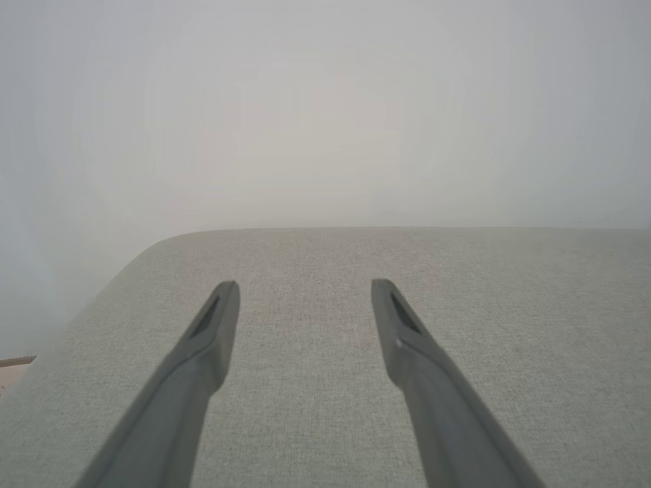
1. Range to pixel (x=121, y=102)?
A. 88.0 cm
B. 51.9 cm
B.
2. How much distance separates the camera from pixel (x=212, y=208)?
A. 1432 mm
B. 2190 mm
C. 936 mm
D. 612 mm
D.
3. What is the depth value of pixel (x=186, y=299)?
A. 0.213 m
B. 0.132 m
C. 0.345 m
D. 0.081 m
C.
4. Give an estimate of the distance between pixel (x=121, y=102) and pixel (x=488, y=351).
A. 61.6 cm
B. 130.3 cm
A.
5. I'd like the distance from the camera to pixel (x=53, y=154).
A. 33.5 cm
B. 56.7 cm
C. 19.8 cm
B.
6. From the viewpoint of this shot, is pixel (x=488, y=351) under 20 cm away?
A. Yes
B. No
B.
